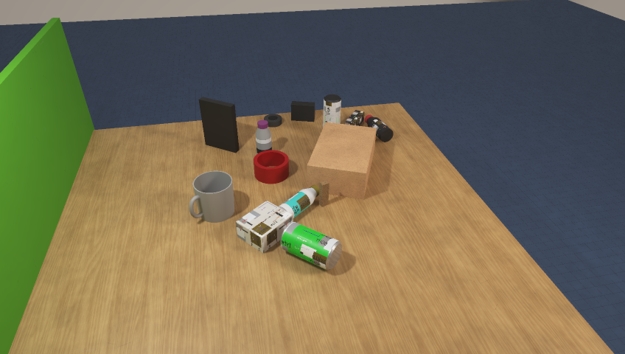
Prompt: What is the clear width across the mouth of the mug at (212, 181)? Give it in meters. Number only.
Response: 0.087

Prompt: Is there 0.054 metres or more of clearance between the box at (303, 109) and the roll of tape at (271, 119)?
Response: No

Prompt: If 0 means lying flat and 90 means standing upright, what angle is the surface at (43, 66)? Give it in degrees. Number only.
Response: 90

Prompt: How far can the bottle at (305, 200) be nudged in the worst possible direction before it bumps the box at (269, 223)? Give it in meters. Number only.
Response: 0.007

